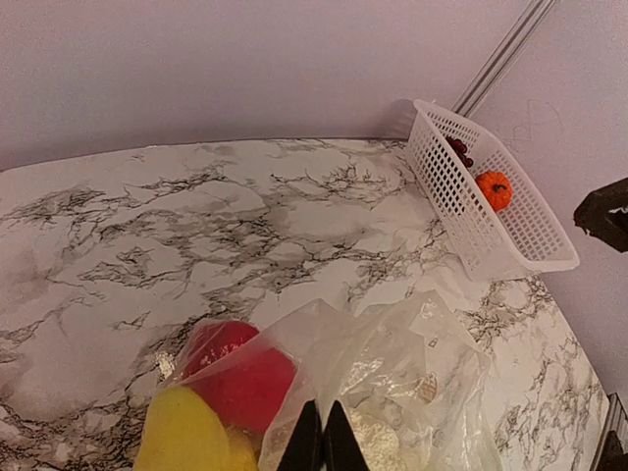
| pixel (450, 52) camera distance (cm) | 50.5 |
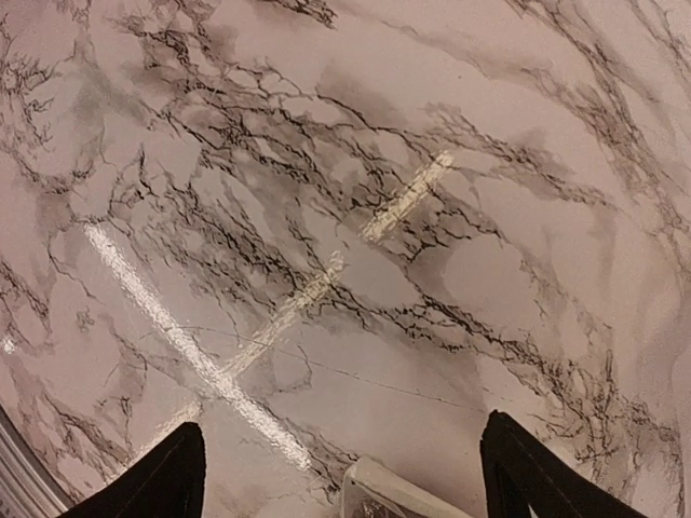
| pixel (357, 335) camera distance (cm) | 18.9 |
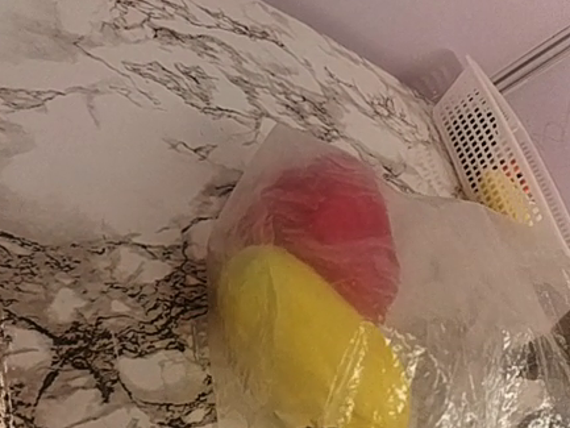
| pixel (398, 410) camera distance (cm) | 16.3 |
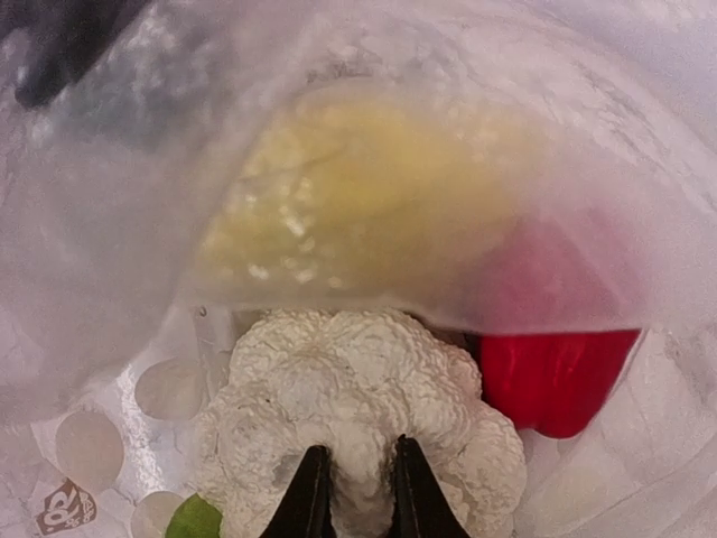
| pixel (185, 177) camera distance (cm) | 23.1 |
